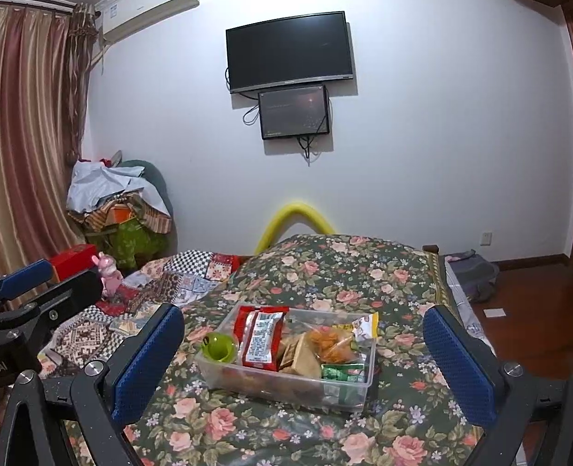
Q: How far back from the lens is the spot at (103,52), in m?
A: 1.626 m
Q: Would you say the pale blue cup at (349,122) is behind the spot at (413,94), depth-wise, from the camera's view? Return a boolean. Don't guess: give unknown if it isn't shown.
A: unknown
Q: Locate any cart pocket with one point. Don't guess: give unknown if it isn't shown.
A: unknown
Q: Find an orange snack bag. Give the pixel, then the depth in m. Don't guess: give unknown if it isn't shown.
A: (334,345), 0.374 m
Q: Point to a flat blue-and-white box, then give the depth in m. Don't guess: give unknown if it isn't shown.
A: unknown
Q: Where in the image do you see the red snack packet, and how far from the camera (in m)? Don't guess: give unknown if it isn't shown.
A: (261,335), 0.393 m
